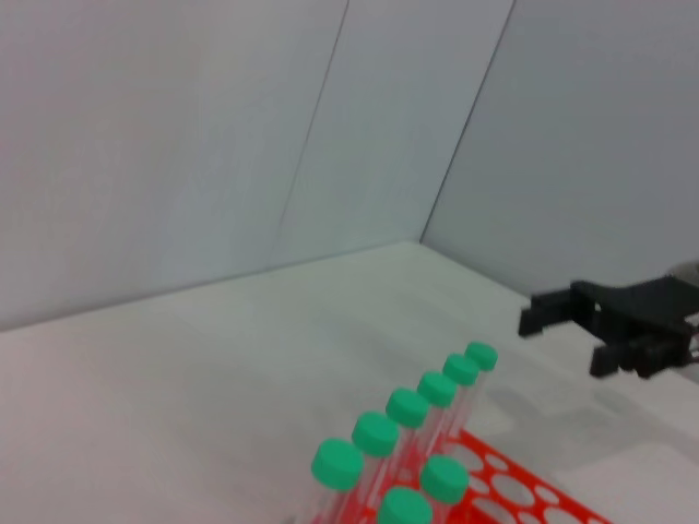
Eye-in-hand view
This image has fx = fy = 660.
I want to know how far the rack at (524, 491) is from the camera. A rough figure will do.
17 in
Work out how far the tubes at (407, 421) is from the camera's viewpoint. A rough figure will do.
14 in
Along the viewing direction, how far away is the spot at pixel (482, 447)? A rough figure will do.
18 in
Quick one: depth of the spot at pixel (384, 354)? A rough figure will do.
26 in
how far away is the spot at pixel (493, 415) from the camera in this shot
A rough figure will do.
24 in
